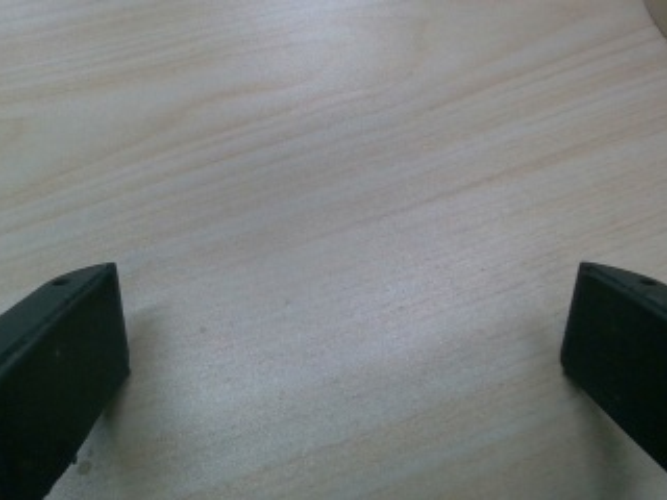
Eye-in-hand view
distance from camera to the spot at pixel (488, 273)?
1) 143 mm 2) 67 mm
1
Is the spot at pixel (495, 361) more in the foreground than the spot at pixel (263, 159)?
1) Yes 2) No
1
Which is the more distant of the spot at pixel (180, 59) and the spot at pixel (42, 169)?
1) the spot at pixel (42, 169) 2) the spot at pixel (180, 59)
2
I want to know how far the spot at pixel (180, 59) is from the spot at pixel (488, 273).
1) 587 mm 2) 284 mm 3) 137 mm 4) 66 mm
3
